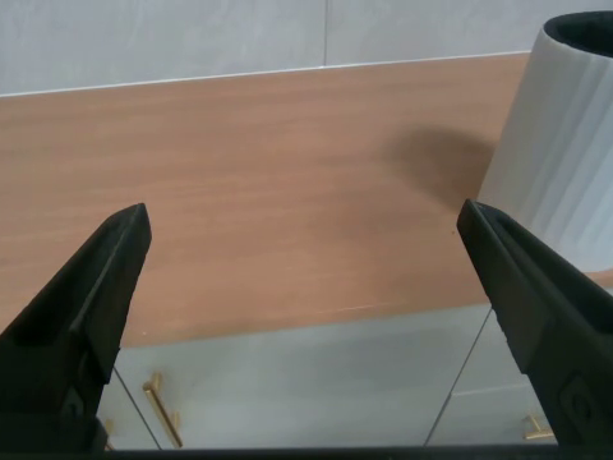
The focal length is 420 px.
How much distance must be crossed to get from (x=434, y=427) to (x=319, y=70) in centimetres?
66.6

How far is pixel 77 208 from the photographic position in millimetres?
495

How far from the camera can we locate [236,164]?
22.34 inches

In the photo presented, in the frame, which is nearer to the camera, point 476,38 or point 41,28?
point 41,28

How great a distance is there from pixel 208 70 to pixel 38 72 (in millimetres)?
312

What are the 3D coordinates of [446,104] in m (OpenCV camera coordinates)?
(0.231, -0.210, 0.710)

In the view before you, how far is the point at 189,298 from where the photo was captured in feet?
1.30

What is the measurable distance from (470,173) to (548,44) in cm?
22.9

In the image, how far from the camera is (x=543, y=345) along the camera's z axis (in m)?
0.09

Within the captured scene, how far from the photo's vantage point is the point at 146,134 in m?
0.63

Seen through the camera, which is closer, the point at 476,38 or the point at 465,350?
the point at 465,350

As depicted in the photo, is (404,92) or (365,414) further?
(404,92)

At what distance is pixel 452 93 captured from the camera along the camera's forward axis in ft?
2.42

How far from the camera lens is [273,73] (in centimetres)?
80.4

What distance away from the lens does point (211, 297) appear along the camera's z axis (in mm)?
399

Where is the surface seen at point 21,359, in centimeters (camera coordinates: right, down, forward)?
(-5.1, 2.3, 6.9)

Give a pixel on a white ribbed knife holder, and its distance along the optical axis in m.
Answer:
[590, 134], 0.329 m

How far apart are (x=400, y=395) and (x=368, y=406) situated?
0.149 feet
